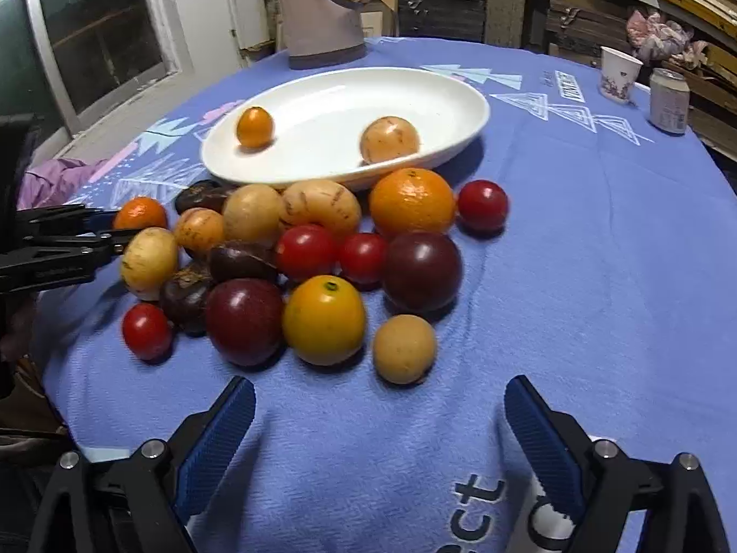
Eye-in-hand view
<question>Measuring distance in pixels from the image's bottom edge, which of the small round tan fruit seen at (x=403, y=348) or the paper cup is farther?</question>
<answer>the paper cup</answer>
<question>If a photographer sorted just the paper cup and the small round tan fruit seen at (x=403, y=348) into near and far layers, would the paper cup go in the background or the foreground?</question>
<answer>the background</answer>
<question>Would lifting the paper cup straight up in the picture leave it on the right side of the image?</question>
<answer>yes</answer>
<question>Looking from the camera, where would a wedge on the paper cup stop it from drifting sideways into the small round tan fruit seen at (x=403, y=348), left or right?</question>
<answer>left</answer>
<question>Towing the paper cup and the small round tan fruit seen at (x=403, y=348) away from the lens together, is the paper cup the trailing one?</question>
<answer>no</answer>
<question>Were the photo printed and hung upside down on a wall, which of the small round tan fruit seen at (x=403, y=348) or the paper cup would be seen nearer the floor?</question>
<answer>the paper cup</answer>
